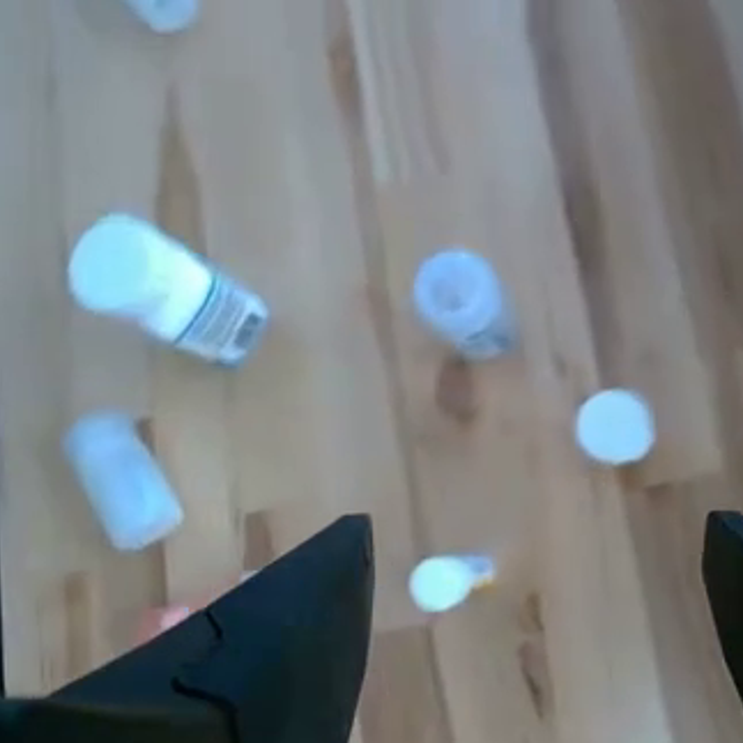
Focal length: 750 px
- In the direction the gripper is pointing, how far off is the white bottle seen at (x=146, y=284) in metres?
- About 0.195 m, forward only.
- Tool tip moves 0.1 m along its heading. Still short of the small white-capped bottle seen at (x=120, y=475) afterwards?
- yes
- The small white-capped bottle seen at (x=120, y=475), left or right of the fingertips, and how much in metres?
- My estimate is 0.175 m left.
